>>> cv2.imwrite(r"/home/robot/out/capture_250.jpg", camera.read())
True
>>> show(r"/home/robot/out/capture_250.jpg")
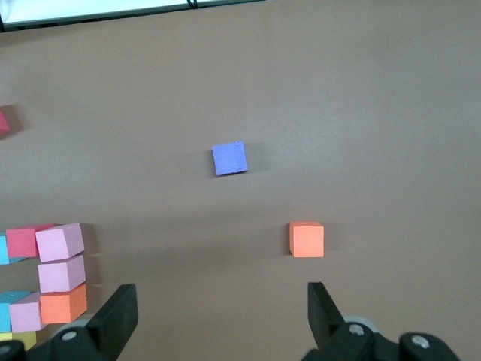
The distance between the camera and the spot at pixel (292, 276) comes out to 63.6 centimetres.
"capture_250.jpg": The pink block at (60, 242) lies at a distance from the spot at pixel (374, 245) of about 66.0 centimetres.
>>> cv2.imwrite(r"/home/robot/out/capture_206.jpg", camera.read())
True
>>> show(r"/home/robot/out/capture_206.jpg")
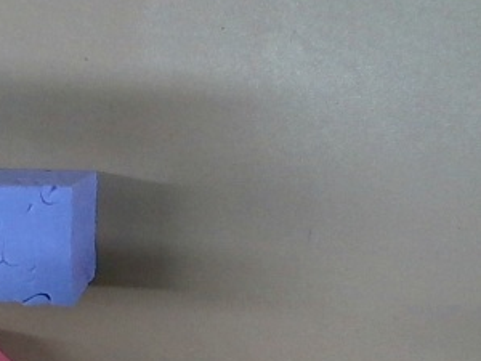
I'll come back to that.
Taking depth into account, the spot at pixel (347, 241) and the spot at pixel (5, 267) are 18.4 centimetres apart.
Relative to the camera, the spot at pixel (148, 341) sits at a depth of 35.6 centimetres.
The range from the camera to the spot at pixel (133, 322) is 35.4 centimetres.
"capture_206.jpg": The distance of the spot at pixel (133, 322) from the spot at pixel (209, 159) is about 10.5 centimetres.
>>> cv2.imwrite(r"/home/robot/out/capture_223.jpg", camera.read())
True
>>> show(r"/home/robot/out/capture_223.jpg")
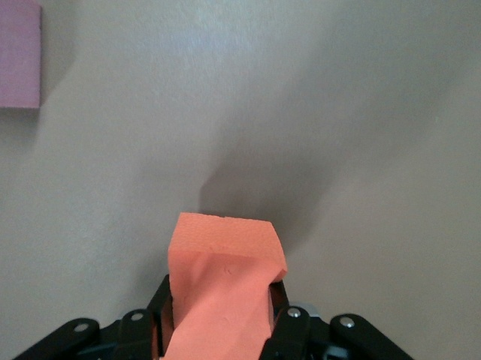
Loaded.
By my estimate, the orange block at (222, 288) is 13.6 centimetres from the camera.
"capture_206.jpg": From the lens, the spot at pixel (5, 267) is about 28.7 centimetres away.
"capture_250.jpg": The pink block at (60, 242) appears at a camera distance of 59.0 centimetres.
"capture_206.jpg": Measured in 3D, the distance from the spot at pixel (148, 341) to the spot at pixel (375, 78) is 19.4 centimetres.
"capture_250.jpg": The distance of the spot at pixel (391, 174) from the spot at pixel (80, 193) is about 68.3 centimetres.
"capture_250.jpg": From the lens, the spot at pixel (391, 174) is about 62.1 centimetres away.
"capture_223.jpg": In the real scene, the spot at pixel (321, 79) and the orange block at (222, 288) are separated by 14.9 centimetres, point to point.
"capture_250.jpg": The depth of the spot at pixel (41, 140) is 64.3 centimetres.
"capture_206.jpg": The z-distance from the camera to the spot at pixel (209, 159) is 34.3 centimetres.
